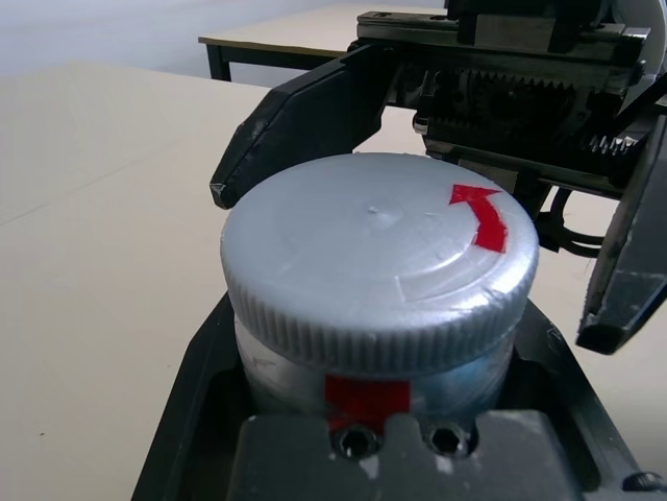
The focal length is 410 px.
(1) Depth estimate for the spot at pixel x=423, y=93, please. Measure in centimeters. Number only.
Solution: 14.8
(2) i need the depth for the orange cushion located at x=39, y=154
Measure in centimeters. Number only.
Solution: not found
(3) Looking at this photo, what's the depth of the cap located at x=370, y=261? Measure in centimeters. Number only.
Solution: 6.8
